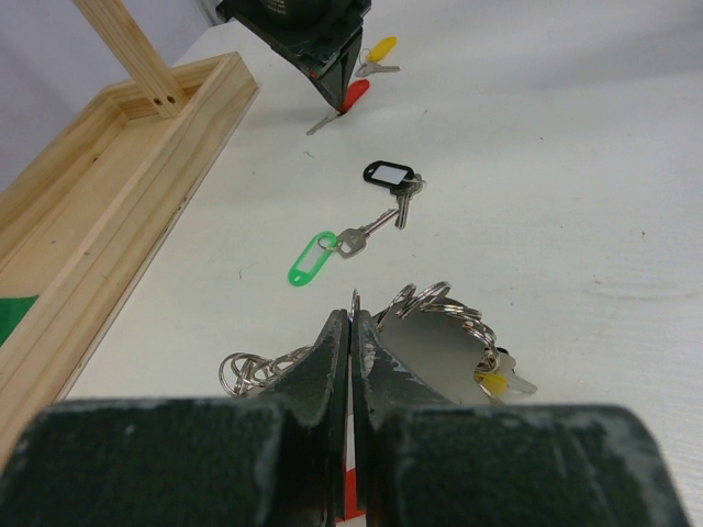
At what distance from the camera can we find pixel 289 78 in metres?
0.513

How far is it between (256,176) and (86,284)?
0.556ft

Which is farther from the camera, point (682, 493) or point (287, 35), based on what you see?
point (287, 35)

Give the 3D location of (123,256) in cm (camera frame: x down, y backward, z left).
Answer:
(-0.5, -36.0, 19.8)

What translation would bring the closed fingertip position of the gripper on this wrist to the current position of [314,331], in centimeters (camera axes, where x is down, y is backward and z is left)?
(2.4, -12.2, 2.5)

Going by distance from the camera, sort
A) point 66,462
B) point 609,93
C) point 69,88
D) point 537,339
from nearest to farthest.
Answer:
1. point 66,462
2. point 537,339
3. point 609,93
4. point 69,88

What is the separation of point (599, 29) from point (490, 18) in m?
0.114

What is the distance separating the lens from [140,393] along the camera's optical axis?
29.1cm

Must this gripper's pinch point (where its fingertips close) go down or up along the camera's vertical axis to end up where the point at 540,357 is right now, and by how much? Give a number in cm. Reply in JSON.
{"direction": "down", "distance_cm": 2.8}

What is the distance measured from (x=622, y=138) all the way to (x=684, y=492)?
210 mm

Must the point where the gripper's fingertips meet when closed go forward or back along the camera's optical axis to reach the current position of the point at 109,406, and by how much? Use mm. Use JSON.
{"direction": "back", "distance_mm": 116}

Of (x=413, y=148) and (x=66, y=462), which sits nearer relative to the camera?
(x=66, y=462)

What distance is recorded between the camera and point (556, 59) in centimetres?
35.3

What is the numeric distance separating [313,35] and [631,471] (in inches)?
13.83

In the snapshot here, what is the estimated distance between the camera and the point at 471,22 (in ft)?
1.445

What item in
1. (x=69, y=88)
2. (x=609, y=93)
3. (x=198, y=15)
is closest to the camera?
(x=609, y=93)

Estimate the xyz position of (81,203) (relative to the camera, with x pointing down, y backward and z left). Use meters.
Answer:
(-0.069, -0.496, 0.323)

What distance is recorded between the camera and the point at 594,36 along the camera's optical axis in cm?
35.4

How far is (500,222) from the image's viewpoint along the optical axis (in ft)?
0.891

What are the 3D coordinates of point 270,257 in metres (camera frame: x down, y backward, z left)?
(-0.004, -0.329, 0.067)

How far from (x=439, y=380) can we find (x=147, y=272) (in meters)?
0.297

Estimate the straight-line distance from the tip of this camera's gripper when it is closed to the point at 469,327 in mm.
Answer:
54

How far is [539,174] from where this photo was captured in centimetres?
28.4

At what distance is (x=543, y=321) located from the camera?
0.223 meters

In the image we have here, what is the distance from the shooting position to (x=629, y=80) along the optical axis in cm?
30.8

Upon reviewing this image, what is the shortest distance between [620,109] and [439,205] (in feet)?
0.467

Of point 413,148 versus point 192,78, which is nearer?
point 413,148
